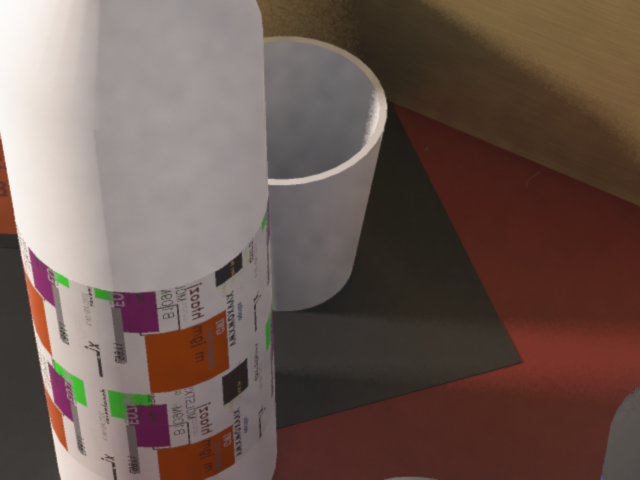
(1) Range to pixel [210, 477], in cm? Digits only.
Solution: 77.5
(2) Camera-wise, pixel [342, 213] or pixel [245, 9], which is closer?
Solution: pixel [245, 9]
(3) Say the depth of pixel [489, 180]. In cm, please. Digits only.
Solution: 93.0
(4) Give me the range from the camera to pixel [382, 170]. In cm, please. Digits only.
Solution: 93.3
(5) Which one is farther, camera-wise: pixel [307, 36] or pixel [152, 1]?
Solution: pixel [307, 36]
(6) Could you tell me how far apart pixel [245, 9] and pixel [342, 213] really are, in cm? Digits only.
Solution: 19.8
